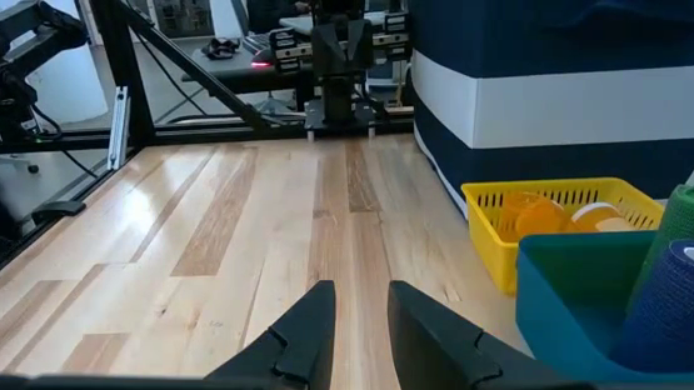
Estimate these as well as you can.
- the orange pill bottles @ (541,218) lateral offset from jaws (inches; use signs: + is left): -7.6
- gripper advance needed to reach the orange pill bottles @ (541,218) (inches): 10.2
